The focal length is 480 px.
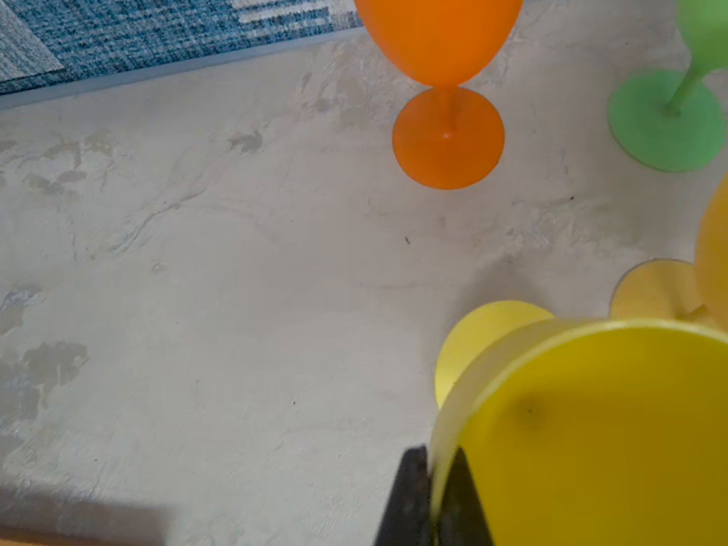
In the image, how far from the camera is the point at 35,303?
1.071ft

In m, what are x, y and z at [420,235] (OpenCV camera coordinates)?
(0.036, -0.023, 0.294)

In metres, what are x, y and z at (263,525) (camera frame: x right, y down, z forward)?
(-0.047, 0.116, 0.266)

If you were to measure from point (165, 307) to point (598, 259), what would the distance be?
25.9 cm

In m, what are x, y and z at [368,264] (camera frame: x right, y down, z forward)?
(0.004, -0.006, 0.295)

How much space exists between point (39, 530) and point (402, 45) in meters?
0.291

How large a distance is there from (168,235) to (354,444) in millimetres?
169

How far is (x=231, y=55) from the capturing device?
14.43 inches

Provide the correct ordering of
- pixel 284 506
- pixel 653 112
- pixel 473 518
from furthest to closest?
1. pixel 653 112
2. pixel 284 506
3. pixel 473 518

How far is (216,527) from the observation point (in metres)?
0.270

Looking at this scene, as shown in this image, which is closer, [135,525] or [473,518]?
[473,518]

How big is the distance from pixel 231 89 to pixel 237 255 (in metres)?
0.122

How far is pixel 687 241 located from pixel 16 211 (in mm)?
429

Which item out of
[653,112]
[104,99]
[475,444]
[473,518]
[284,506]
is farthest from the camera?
[104,99]

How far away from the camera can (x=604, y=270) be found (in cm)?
26.8

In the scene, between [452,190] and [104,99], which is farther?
[104,99]

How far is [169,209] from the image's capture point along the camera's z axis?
33.1cm

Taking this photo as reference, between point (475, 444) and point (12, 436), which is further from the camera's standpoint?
point (12, 436)

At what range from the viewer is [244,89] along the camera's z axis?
350 mm

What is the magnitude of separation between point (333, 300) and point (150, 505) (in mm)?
131

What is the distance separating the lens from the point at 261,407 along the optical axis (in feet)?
0.927

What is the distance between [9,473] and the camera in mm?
299

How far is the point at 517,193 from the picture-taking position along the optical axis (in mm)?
291
